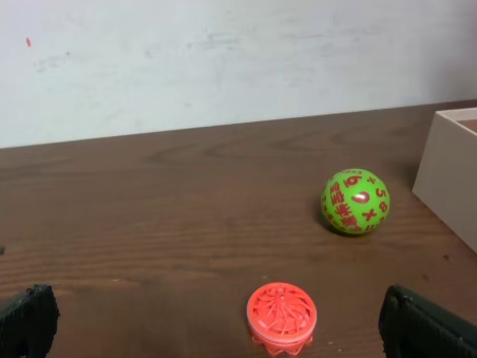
how far should the hand go to the side and up or down to be in front of the orange toy

5.3 cm to the right, 12.7 cm down.

Is the gripper going to be short of the orange toy even after moving 25 cm in the direction it points?

Nope.

